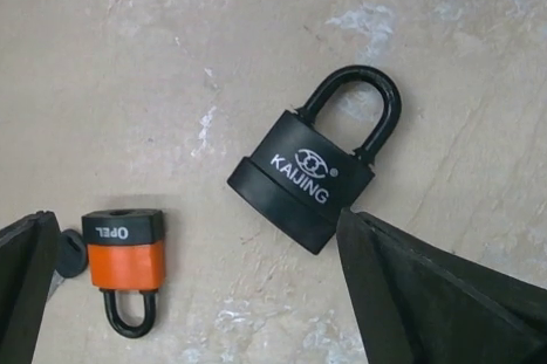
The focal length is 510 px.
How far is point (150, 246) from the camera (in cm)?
27.5
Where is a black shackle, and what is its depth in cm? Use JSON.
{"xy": [355, 73], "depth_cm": 24.5}
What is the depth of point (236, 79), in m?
0.28
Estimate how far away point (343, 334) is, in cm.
25.4
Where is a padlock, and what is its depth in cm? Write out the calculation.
Location: (300, 180)
Edges: (269, 221), (384, 72)
Size in pixels = √((384 − 269)² + (221 − 72)²) = 188 px
True size ≈ 8.9 cm
Distance = focal length × true size ÷ size in pixels = 510 × 8.9 ÷ 188 = 24.1 cm
